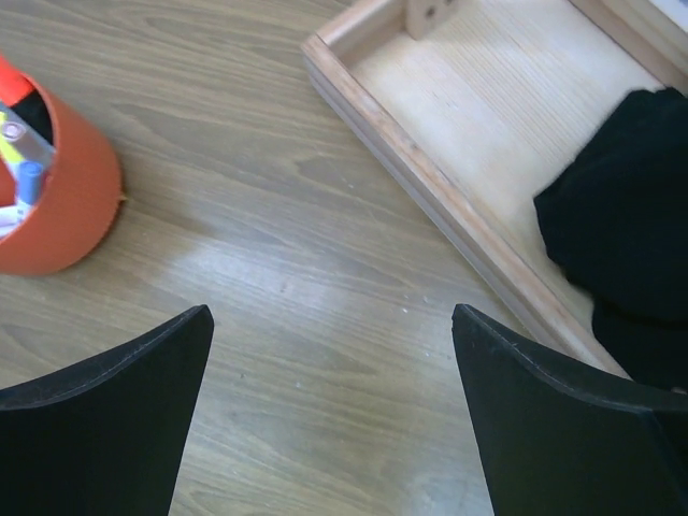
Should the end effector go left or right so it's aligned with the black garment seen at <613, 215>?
Right.

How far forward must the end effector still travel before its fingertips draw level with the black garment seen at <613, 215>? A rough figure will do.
11 centimetres along the approach axis.

